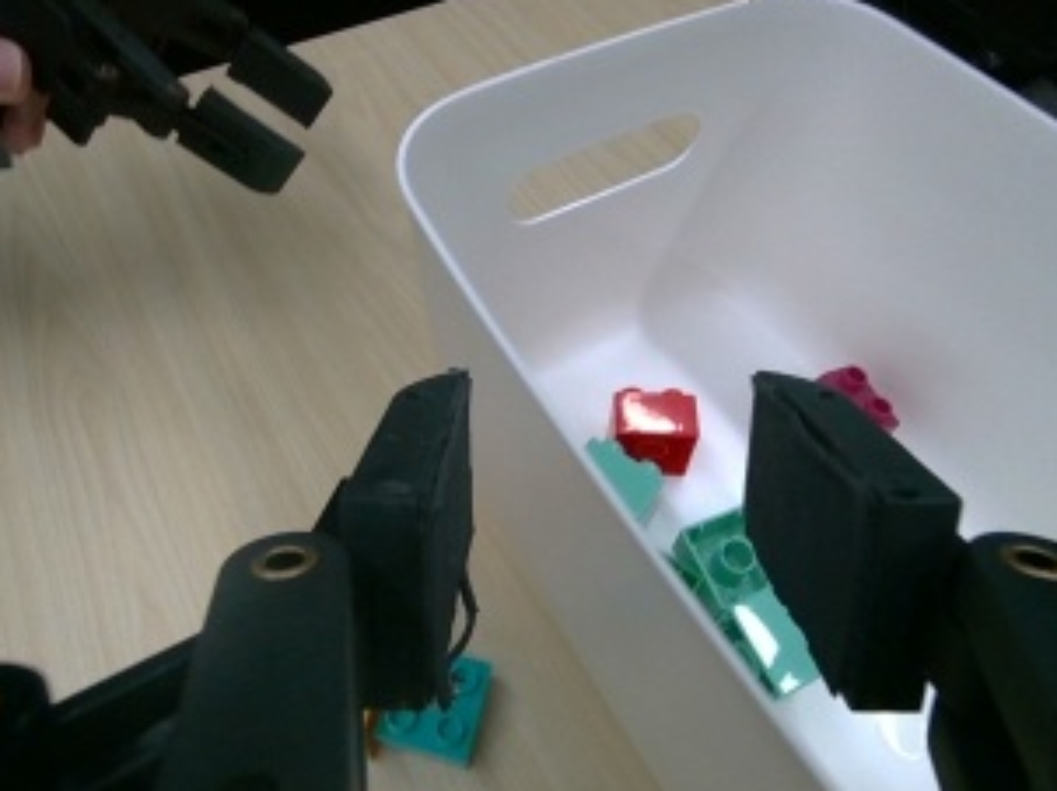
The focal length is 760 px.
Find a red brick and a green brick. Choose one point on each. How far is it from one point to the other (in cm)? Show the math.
Red brick: at (656, 432), depth: about 28.8 cm
Green brick: at (750, 607), depth: about 26.0 cm
Gap across the image: about 6.5 cm
Depth gap = 28.8 - 26.0 = 2.8 cm
Distance = sqrt(gap across the image^2 + depth gap^2) = sqrt(6.5^2 + 2.8^2) = 7.1 cm
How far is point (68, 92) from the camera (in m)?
0.246
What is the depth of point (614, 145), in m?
0.437
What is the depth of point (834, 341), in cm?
33.1
